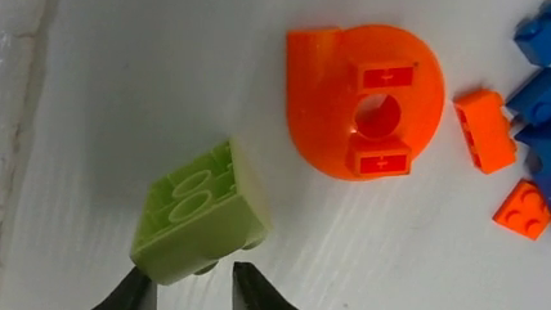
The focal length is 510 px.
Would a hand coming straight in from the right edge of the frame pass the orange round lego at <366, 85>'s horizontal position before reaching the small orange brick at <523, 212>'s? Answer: no
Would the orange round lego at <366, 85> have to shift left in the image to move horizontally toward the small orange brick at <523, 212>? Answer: no
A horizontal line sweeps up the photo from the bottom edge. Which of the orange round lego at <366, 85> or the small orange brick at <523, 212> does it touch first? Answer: the small orange brick
